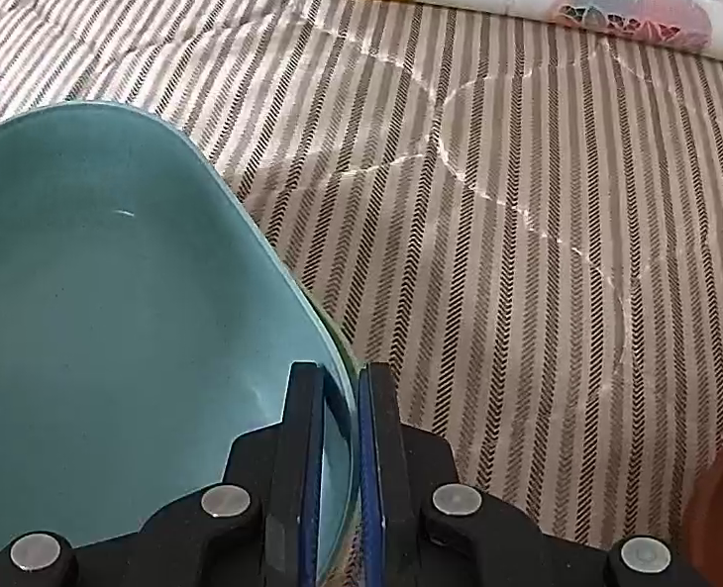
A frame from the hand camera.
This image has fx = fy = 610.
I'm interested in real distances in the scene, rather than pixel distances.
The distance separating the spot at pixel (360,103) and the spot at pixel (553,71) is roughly 8.7cm.
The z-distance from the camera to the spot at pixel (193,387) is 14.0cm.
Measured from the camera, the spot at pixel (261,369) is 13.6cm away.
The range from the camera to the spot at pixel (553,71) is 24.3cm.
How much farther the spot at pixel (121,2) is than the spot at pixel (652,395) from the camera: 8.5cm.
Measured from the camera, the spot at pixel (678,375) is 18.2cm away.
